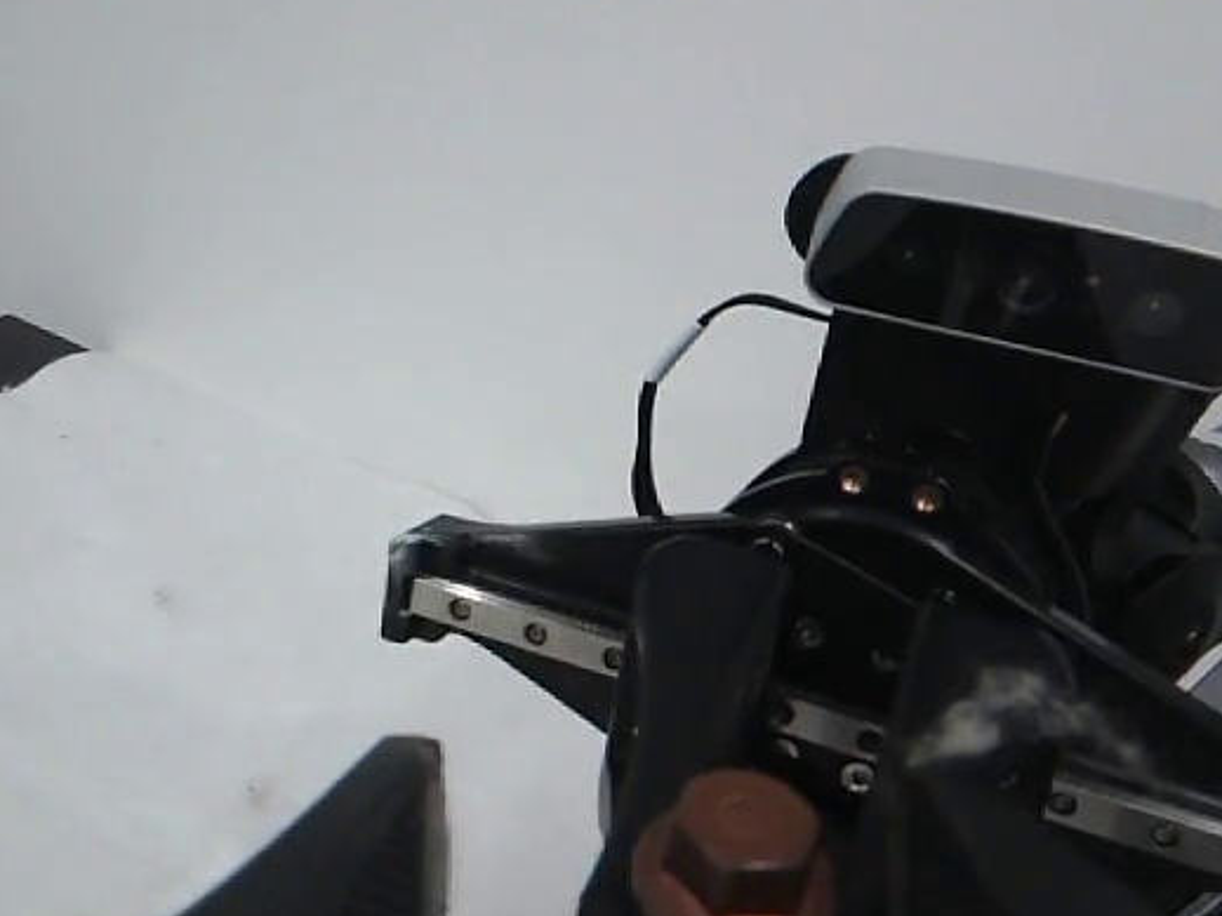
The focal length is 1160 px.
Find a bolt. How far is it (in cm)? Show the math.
Pixel: (745, 834)
Opposite edges: (671, 828), (813, 863)
Size in the image = √((813 − 671)² + (863 − 828)²) = 146 px
True size ≈ 1.4 cm
Distance from the camera = focal length × true size ÷ size in the image = 1160 × 1.4 ÷ 146 = 11.1 cm
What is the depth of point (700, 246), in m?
0.622
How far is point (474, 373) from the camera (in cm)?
69.2
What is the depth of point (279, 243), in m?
0.687
